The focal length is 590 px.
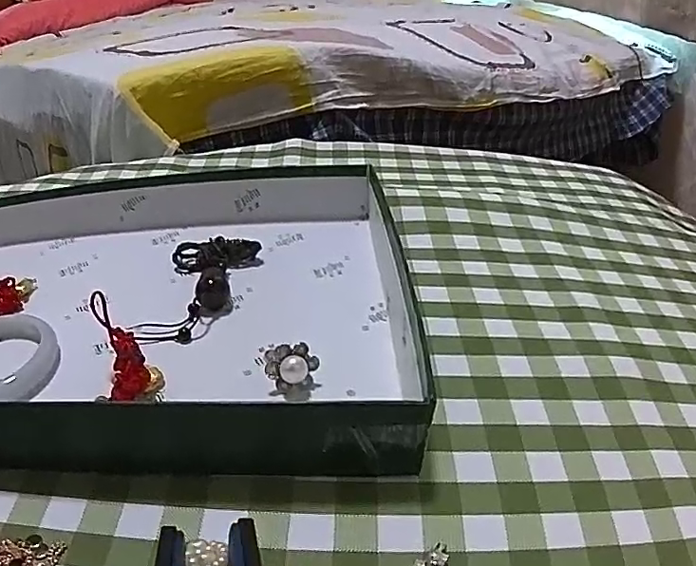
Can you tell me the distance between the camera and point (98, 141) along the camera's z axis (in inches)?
22.34

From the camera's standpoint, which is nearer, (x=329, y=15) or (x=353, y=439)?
(x=353, y=439)

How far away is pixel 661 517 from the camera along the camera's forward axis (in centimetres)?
18.1

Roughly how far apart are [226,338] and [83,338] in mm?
72

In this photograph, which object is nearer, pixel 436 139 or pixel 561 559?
pixel 561 559

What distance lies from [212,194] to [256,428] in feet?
0.697

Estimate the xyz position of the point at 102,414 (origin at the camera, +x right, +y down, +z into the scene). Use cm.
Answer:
(-7.9, 4.1, 17.2)

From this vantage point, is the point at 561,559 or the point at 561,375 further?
the point at 561,375

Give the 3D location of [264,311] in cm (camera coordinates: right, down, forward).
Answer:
(-4.0, 1.4, 27.8)

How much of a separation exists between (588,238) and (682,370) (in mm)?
132

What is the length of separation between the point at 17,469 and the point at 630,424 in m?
0.251

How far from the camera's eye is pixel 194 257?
317mm

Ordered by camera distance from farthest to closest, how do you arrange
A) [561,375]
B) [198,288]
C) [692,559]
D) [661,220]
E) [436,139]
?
[436,139]
[661,220]
[198,288]
[561,375]
[692,559]

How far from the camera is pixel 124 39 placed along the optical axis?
0.867 metres

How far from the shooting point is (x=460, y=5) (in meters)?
1.479

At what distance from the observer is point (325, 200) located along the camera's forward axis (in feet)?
1.183

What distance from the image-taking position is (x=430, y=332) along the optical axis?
0.887 ft

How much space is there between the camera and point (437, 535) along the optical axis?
0.574ft

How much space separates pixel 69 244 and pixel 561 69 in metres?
1.011

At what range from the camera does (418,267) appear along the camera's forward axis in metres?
0.325

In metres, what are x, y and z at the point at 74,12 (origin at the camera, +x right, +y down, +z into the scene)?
(-0.903, -1.038, 1.800)

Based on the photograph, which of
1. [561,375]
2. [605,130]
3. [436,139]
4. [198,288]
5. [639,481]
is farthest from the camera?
[605,130]

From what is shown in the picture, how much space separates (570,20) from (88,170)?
1.381 meters
